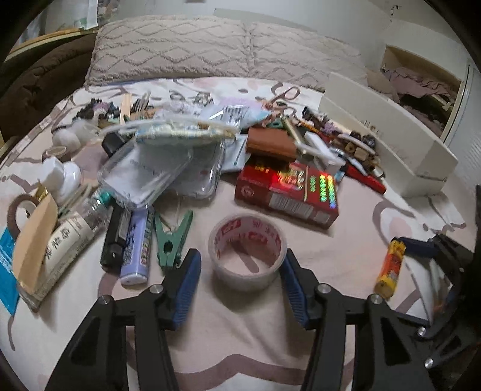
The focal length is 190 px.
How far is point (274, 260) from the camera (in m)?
0.122
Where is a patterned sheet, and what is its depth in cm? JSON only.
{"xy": [236, 341], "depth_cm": 8.5}
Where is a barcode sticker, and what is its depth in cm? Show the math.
Pixel: (279, 202)
Edges: (270, 199), (311, 212)
Span in the image = √((311 − 270)² + (212 − 199)²) = 43 px
True span ≈ 3.5 cm
Distance from the camera = focal length × true span / span in the image = 190 × 3.5 / 43 = 15.5 cm
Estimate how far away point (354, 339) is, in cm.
8.3
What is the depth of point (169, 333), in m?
0.083
